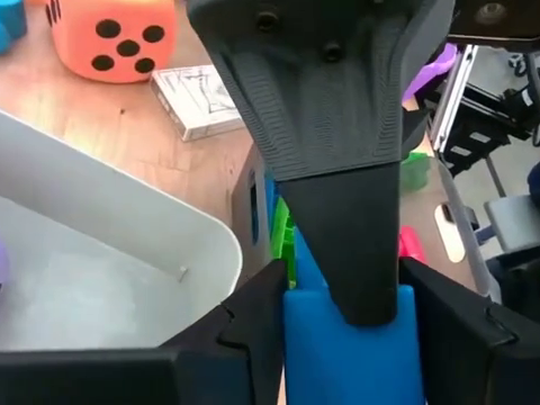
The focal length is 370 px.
Query: Along the viewing direction, how far away is pixel (230, 25)? Reply in plain English.
Result: 8 cm from the camera.
Query: What's the distance from my viewpoint to pixel (362, 325)? Reply in plain English.
Result: Roughly 8 cm.
Query: Measure how far pixel (230, 25) and pixel (362, 325) are from each other. Reply in plain English.
Result: Approximately 7 cm.
Query: Of pixel (119, 64) and pixel (307, 80), which one is farther from the camera? Reply in plain English.
Result: Farther: pixel (119, 64)
Query: Which sits in front relative to the camera, pixel (147, 137) or pixel (288, 20)? Reply in plain English.
Result: Pixel (288, 20) is nearer.
Query: How far is pixel (17, 57) from me, looking through this camera? Reply in plain English.
Result: About 30 cm from the camera.
Query: distance from pixel (307, 80) to pixel (119, 64)? Reply in plain English.
Result: About 27 cm, straight-line.
Query: Now find how far pixel (147, 137) is from pixel (288, 20). Reply in plain English.
Result: Around 26 cm, point to point.
